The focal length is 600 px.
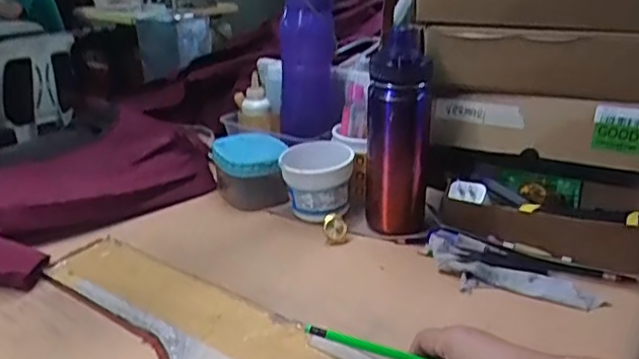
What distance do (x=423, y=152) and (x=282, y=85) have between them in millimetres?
249

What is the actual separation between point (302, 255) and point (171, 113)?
0.481 metres

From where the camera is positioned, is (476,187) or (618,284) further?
(476,187)

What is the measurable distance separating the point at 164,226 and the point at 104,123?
27.6cm

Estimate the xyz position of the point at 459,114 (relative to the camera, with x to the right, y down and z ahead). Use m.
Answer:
(0.170, -0.079, 0.729)

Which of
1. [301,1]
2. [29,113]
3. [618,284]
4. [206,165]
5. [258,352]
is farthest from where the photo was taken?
[29,113]

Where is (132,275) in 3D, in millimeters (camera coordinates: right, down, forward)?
(-198, 101, 638)

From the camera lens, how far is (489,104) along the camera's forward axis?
0.678m

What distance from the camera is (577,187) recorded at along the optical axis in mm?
676

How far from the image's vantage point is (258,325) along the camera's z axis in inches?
21.93

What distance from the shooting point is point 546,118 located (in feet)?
2.199

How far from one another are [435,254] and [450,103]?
0.608ft

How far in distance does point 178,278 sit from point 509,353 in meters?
0.348

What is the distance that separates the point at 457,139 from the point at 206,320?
0.354 m

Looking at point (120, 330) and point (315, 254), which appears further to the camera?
point (315, 254)

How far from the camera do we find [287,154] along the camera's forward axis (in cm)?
75.6

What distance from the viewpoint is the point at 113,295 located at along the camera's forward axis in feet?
1.988

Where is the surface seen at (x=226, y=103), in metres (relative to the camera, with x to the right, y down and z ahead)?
(-0.153, -0.125, 0.996)

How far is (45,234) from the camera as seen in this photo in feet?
2.303

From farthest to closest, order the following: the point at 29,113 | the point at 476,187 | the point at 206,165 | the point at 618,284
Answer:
the point at 29,113 > the point at 206,165 > the point at 476,187 > the point at 618,284

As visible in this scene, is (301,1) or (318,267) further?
(301,1)

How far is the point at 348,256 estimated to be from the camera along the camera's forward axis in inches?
27.07

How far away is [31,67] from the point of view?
243.0 cm
